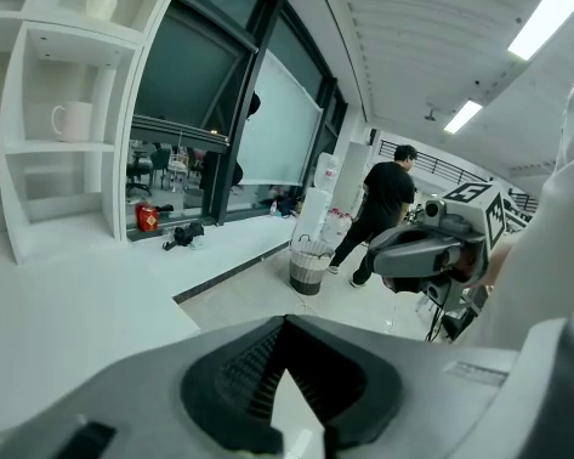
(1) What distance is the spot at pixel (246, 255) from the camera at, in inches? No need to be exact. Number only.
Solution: 65
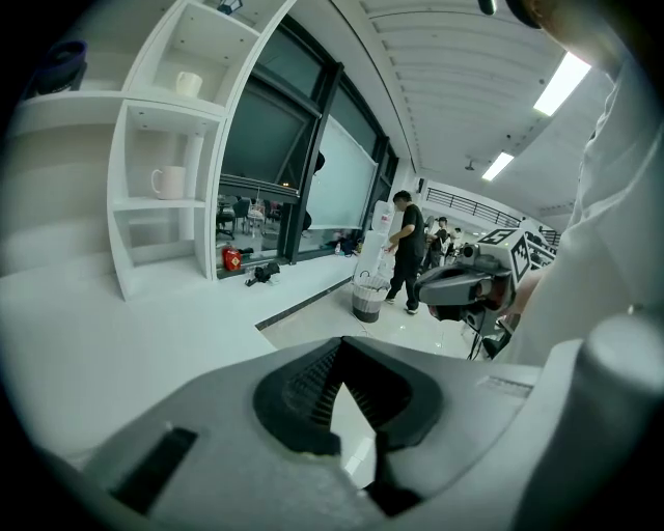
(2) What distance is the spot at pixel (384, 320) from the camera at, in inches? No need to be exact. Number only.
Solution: 68
